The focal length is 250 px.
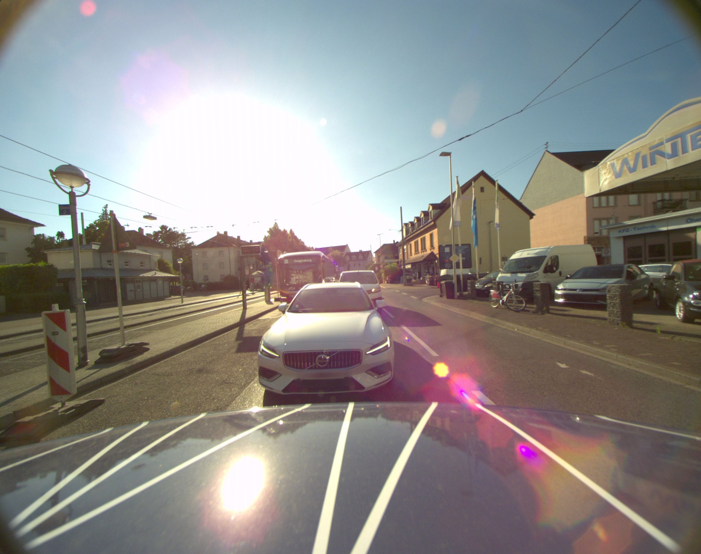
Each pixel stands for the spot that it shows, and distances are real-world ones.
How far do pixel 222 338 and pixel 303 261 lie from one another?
7.39m

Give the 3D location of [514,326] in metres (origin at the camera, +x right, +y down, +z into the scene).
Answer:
(4.77, 1.36, 7.22)

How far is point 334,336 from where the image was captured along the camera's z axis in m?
3.31

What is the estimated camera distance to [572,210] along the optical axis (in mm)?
30891

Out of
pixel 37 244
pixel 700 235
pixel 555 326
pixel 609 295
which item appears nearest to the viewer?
pixel 609 295

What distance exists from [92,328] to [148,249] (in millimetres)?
60150

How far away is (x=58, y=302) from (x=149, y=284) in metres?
9.13

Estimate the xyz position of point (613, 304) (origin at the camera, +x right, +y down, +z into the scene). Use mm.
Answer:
(6317, 605, 5940)

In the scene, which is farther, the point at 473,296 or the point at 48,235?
the point at 48,235

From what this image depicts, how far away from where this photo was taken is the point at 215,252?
193ft

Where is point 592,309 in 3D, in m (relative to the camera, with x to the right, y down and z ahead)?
(8.77, 1.07, 8.98)

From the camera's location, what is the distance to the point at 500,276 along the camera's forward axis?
11.9 meters

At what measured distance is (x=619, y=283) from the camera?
818 cm

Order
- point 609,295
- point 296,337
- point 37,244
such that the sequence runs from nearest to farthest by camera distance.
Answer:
point 296,337 < point 609,295 < point 37,244

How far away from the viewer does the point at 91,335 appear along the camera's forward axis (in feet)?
28.4

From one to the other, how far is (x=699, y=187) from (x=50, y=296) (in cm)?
3558

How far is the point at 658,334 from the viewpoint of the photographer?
202 inches

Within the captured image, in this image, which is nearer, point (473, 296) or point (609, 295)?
point (609, 295)

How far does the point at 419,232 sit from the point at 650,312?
2762 centimetres

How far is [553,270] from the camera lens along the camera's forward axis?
10.2 meters

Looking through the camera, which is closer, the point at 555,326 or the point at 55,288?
the point at 555,326

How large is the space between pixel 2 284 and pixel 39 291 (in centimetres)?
245

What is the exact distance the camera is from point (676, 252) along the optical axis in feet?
55.4
